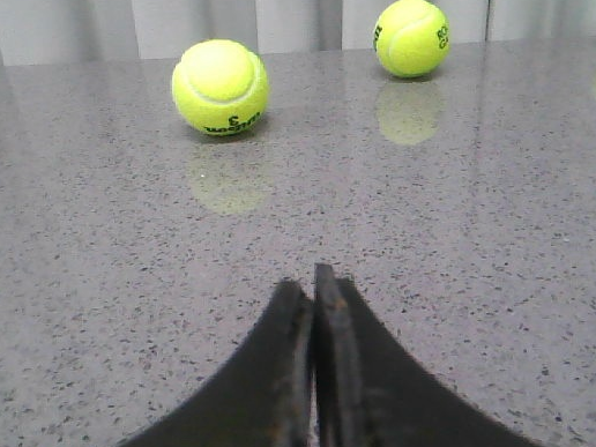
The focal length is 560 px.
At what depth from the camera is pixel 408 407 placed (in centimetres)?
7.0

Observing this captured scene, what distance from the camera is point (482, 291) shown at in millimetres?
243

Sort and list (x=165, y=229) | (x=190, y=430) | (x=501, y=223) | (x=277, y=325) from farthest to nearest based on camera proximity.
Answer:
(x=165, y=229) > (x=501, y=223) > (x=277, y=325) > (x=190, y=430)

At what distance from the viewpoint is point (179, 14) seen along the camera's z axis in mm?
630

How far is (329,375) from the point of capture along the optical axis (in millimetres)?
94

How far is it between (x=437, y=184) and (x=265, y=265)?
0.398ft

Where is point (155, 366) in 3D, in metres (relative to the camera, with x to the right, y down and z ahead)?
(-0.054, 0.054, 0.221)

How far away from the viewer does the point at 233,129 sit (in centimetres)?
41.1

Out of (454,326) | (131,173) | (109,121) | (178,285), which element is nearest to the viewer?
(454,326)

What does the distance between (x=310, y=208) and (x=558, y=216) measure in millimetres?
130

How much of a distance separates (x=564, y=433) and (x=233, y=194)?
0.217 m

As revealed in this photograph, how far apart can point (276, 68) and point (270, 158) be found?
0.236 meters

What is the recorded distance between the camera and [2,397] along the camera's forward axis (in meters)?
0.215

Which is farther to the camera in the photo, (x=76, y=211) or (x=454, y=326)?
(x=76, y=211)

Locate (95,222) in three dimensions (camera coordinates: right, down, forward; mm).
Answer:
(-114, -1, 325)

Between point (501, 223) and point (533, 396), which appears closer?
point (533, 396)

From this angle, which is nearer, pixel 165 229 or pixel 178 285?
pixel 178 285

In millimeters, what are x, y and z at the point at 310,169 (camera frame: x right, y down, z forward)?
(8, -35, 365)

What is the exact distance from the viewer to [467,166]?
0.349 meters

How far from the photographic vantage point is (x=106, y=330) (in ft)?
0.794

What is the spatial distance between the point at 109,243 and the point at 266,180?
0.101 m

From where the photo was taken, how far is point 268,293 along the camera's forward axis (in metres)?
0.254

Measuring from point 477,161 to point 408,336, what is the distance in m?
0.171
